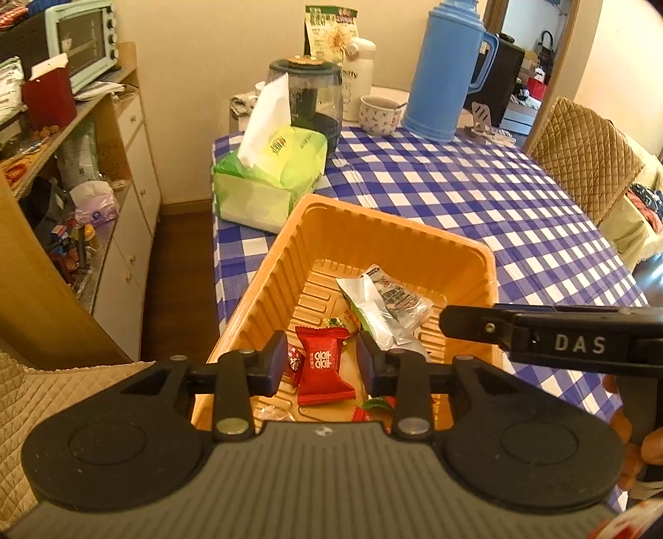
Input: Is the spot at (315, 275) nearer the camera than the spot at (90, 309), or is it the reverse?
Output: the spot at (315, 275)
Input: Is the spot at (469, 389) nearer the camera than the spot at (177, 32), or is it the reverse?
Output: the spot at (469, 389)
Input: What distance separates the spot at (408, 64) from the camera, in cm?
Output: 114.1 centimetres
